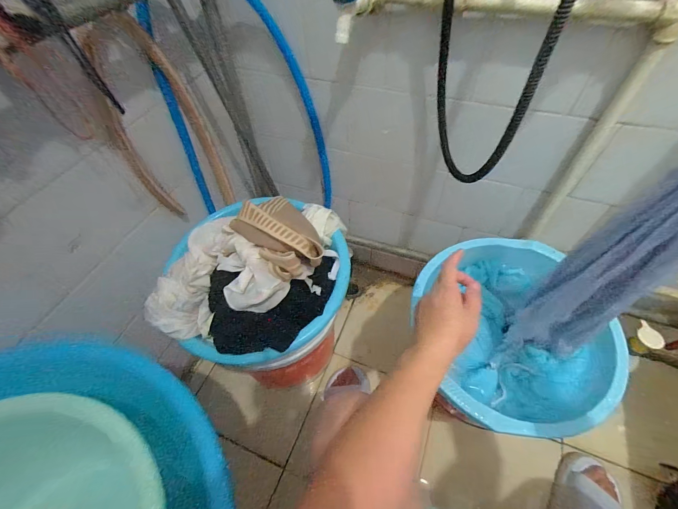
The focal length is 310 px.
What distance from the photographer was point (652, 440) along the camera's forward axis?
0.837 meters

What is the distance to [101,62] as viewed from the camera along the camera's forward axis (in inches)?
17.91

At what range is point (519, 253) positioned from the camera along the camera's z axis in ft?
1.992

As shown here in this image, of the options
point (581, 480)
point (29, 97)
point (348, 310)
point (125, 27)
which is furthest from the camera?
point (348, 310)

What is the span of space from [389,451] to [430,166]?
1.716 feet

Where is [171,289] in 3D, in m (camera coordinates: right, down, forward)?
(-0.264, 0.055, 0.486)

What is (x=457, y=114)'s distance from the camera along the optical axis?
547mm

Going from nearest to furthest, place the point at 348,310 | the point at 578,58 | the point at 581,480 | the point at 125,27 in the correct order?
the point at 578,58 → the point at 125,27 → the point at 581,480 → the point at 348,310

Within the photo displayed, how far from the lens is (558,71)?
0.449 m

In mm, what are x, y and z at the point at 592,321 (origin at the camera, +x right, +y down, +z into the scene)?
(364, 97, 443)

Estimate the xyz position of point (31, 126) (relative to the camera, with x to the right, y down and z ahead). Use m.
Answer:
(-0.389, -0.161, 0.392)

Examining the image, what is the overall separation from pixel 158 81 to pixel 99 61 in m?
0.101

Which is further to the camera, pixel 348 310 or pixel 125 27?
pixel 348 310

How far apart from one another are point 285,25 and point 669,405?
1296mm

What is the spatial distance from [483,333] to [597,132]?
0.372 m

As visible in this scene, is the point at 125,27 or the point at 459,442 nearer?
the point at 125,27

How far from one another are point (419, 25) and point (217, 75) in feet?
1.279

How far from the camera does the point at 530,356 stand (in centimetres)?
54.8

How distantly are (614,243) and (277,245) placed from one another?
0.426 metres

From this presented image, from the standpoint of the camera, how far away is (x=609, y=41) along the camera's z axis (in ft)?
1.309

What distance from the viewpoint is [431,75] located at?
523 millimetres

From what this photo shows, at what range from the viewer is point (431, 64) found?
0.507 meters
